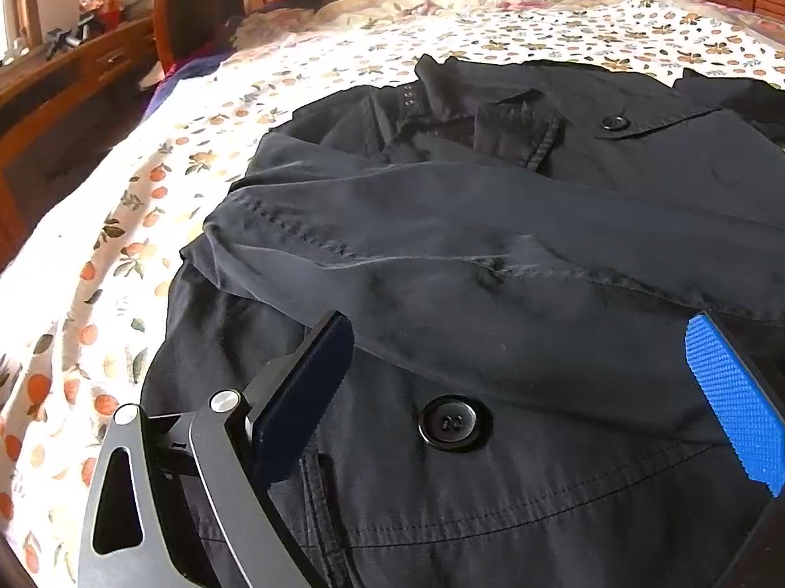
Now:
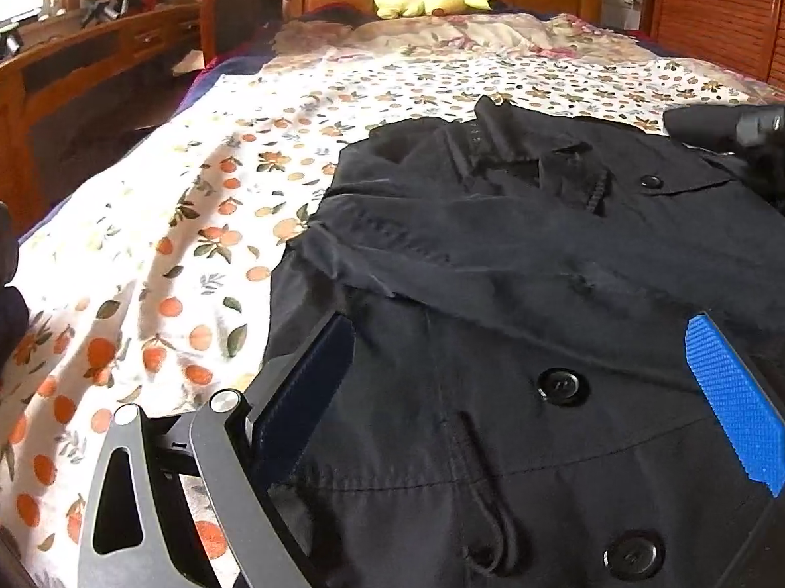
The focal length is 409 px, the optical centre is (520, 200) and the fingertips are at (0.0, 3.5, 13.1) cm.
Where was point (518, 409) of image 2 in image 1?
[391, 458]
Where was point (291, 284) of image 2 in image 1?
[179, 298]
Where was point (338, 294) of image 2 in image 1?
[220, 306]
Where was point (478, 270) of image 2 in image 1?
[372, 262]
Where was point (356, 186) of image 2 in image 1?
[262, 175]
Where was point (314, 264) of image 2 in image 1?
[202, 273]
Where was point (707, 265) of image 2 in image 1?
[683, 225]
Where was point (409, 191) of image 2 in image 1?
[320, 172]
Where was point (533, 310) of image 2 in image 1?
[413, 315]
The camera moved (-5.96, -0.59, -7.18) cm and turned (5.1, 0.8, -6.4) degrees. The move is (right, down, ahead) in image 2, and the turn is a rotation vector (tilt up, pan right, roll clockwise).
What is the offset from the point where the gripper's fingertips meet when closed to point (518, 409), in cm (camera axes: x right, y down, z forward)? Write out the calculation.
Same point in image 1: (391, 458)
Lens distortion: too large to triangulate
Depth by eye ≈ 18.8 cm
Right of the camera ≈ -0.1 cm
Down from the camera ≈ 10.6 cm
Offset = (right, down, depth) - fingertips = (-0.1, 10.6, 18.8) - (0.0, 3.5, 13.1) = (-0.1, 7.1, 5.7) cm
If I closed now, would that point be between the fingertips? no
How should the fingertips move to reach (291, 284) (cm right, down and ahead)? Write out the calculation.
Same point in image 1: (179, 298)
Lens distortion: too large to triangulate
Depth by eye ≈ 24.0 cm
Right of the camera ≈ -15.4 cm
Down from the camera ≈ 5.7 cm
Offset = (right, down, depth) - fingertips = (-15.4, 5.7, 24.0) - (0.0, 3.5, 13.1) = (-15.4, 2.2, 10.9) cm
If I closed now, would that point be between the fingertips? no
